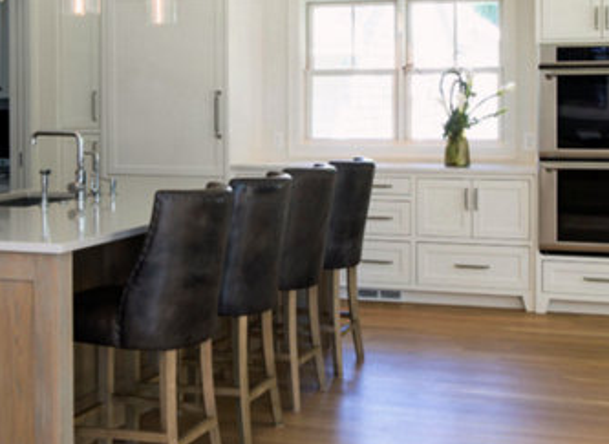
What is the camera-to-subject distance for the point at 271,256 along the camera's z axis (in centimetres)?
430

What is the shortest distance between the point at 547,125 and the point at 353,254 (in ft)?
6.97

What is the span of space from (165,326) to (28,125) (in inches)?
175

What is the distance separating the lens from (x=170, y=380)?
3.69 meters

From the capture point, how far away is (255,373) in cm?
536

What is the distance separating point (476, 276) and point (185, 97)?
219 centimetres

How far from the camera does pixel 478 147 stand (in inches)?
313

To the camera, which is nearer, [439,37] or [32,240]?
[32,240]

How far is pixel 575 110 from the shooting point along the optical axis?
279 inches

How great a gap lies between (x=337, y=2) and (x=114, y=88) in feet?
5.27

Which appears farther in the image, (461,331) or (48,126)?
(48,126)

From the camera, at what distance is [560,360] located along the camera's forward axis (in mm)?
5914

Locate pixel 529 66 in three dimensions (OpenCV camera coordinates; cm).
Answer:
(142, -98, 782)

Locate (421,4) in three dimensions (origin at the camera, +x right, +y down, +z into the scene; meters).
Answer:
(0.76, -1.43, 8.05)

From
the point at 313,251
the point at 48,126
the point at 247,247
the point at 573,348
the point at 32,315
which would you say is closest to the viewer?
the point at 32,315

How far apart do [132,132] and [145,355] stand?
131 inches

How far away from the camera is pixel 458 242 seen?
292 inches

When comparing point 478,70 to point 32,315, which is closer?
point 32,315

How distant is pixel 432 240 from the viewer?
7.47m

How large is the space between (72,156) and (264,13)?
1641 millimetres

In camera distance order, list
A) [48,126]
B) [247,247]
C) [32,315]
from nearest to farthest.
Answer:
1. [32,315]
2. [247,247]
3. [48,126]

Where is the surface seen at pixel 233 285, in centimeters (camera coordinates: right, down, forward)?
(-25, 22, 417)

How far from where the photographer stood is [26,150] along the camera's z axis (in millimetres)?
7817
